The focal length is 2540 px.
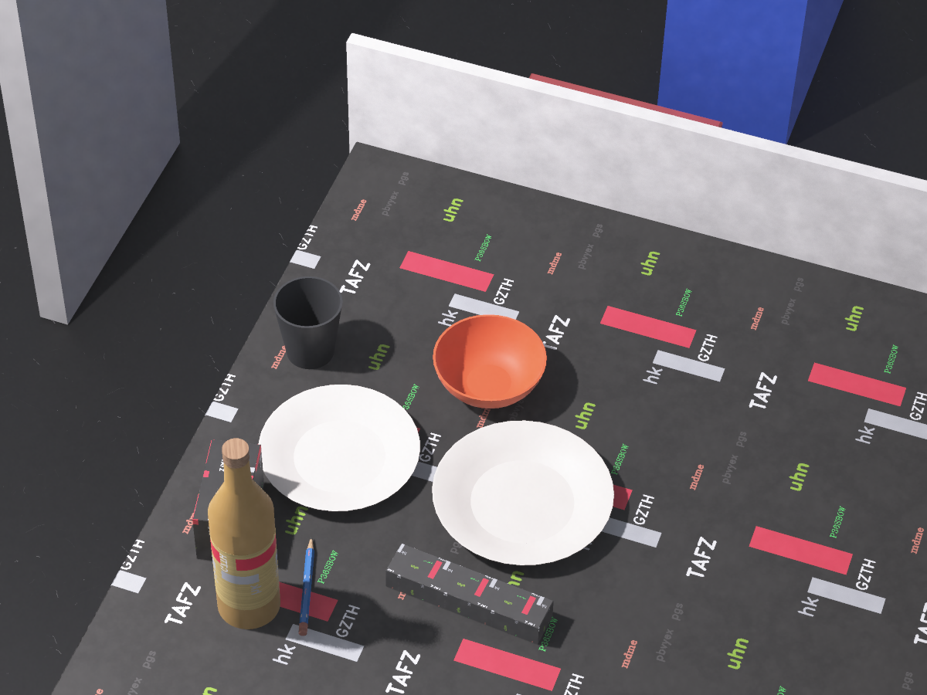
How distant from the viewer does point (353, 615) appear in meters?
3.064

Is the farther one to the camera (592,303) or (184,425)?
(184,425)

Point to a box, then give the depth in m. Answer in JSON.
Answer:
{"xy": [469, 593], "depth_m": 3.045}

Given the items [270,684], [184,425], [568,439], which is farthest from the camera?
[184,425]

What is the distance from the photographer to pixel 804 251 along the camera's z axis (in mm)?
3440

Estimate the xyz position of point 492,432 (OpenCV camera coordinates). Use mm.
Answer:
(37, 108, 3224)

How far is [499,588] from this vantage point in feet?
10.008

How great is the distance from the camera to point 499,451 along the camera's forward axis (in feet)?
10.561

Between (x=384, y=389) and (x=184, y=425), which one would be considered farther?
(x=184, y=425)

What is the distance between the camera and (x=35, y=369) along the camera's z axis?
4496mm

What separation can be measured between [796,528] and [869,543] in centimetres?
9.1

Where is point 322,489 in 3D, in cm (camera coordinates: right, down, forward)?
(-17.7, 17.8, 318.2)

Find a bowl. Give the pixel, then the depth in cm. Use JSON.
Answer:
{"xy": [489, 361], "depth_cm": 332.3}

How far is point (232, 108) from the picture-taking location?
4934 mm

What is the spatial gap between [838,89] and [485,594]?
7.290 feet

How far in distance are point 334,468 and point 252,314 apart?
1.416 m

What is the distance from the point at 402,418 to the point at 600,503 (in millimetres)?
281

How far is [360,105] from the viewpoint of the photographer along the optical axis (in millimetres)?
3535

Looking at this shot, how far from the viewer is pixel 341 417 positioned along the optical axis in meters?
3.257
